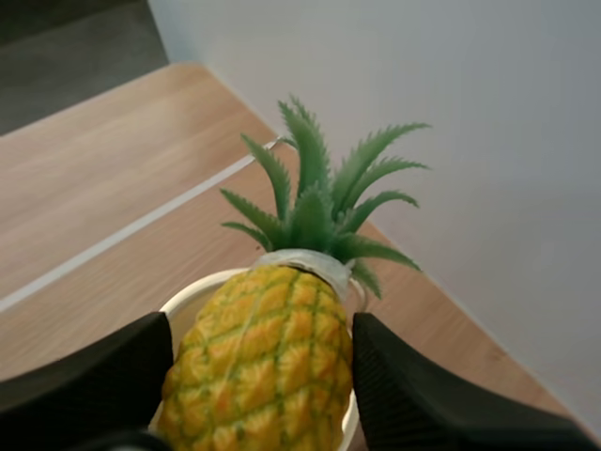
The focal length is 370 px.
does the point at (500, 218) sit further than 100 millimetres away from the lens Yes.
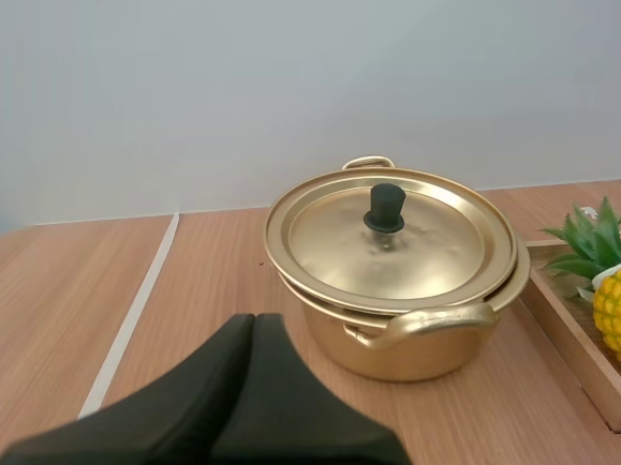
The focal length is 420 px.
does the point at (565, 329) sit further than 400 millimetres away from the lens No.
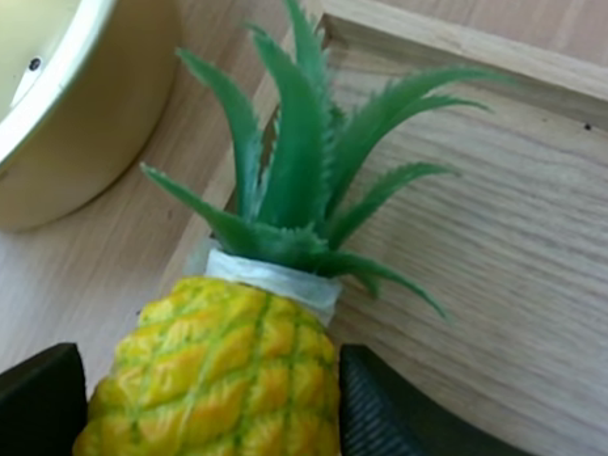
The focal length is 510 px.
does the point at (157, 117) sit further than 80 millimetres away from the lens Yes.
